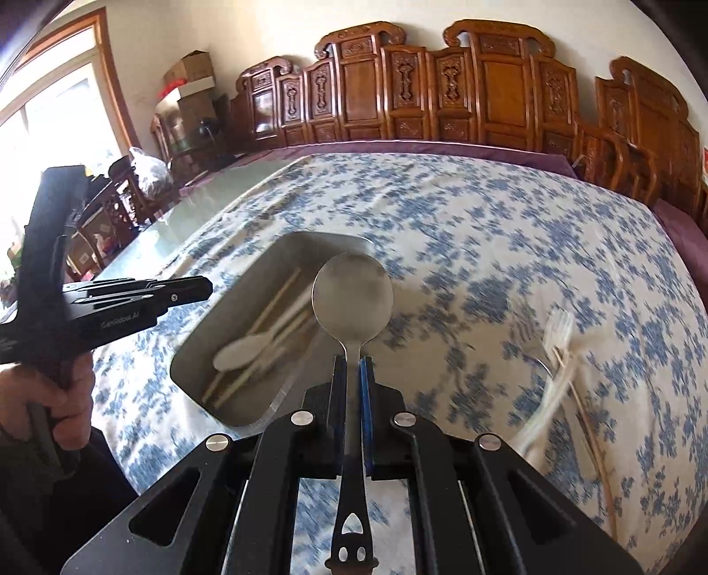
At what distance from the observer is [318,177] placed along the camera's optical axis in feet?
1.898

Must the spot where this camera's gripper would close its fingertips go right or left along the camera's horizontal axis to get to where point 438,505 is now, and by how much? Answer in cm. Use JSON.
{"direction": "right", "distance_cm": 1.8}

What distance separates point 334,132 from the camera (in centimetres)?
129.8

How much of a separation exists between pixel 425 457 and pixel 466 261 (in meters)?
0.276

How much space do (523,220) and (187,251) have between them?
58.5 cm

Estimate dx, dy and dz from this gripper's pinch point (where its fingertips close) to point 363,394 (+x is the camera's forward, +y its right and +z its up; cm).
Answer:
(-3.2, 0.3, 0.1)

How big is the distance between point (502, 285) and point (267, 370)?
25.6cm

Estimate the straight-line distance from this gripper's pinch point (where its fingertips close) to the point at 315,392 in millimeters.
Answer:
36

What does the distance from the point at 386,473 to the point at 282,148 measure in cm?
176.1

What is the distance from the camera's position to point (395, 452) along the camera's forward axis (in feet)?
0.230

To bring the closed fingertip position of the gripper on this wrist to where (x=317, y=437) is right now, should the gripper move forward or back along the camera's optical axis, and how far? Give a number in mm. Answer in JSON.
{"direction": "back", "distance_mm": 54}

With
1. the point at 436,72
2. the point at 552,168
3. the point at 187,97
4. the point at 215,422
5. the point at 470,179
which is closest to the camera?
the point at 215,422

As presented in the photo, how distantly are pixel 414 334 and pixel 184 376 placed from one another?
216 millimetres

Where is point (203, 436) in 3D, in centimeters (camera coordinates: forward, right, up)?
(19.9, -13.6, -12.6)

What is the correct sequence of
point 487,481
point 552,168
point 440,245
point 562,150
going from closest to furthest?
point 487,481
point 440,245
point 552,168
point 562,150

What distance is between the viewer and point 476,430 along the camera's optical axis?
0.170m

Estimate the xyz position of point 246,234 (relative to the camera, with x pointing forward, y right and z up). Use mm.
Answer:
(442, -184, 111)

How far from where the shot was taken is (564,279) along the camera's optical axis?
0.816 ft

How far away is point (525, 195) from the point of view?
39.1 cm

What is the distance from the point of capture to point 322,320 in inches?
5.39

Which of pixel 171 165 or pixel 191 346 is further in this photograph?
pixel 171 165

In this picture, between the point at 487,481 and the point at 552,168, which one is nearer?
the point at 487,481

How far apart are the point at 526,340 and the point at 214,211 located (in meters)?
0.668

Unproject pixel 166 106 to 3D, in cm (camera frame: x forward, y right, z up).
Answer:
(124.6, -135.0, 139.3)

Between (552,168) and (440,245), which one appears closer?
(440,245)

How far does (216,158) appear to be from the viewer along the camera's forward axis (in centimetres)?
154.1

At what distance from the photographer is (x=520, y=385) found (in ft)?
0.607
